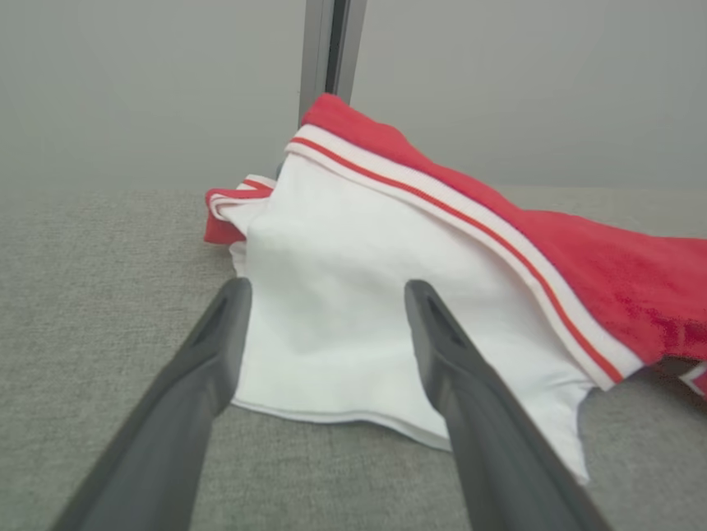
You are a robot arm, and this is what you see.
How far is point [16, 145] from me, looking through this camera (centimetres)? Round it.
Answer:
45cm
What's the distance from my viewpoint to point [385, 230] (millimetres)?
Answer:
169mm
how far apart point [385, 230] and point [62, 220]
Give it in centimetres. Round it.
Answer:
18cm
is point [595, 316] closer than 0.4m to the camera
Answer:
yep
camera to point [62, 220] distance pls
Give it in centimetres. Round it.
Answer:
22cm
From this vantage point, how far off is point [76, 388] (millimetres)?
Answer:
143mm
